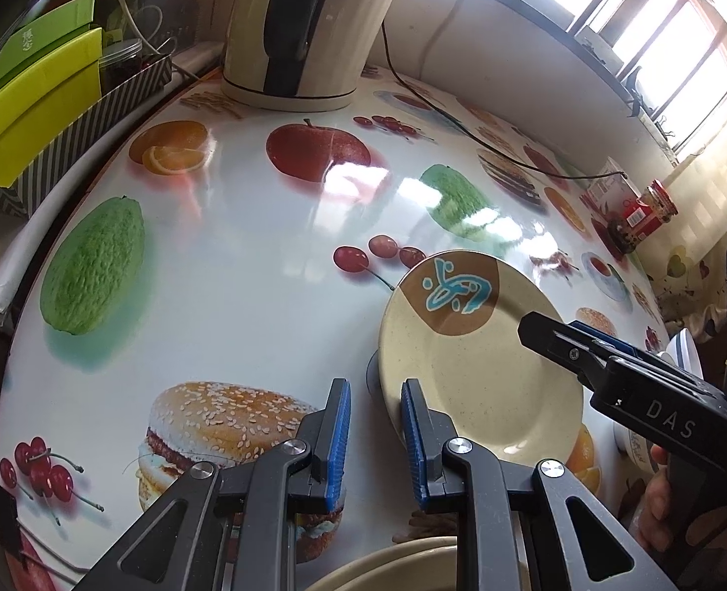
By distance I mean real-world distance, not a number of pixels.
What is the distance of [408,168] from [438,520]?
0.250 meters

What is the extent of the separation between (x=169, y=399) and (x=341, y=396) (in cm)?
7.9

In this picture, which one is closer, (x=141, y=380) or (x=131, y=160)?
(x=141, y=380)

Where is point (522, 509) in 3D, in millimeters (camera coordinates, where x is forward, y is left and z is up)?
(58, -42, -57)

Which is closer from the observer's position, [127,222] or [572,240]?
[127,222]

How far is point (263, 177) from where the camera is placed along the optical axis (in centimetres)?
18.5

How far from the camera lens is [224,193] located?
16.8 cm

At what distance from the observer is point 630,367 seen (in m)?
0.068

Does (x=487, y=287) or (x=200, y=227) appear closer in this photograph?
(x=200, y=227)

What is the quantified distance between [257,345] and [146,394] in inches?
2.36

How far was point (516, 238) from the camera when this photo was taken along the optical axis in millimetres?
245

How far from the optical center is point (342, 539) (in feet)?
0.334

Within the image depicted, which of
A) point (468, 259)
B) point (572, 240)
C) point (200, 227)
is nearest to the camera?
point (200, 227)

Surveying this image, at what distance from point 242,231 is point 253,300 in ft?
0.146

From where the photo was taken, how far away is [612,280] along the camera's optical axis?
297 mm

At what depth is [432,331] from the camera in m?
0.156

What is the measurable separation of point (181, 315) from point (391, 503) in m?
0.133

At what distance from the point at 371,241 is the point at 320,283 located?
1.81 inches

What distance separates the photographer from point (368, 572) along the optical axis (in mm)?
82

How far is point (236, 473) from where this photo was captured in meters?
0.066

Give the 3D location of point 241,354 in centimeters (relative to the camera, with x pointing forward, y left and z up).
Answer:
(13.0, 5.6, -2.6)

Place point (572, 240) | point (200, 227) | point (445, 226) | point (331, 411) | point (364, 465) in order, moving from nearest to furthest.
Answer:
point (331, 411) → point (364, 465) → point (200, 227) → point (445, 226) → point (572, 240)

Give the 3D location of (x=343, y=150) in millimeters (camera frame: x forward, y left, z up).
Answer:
(224, 17, 116)
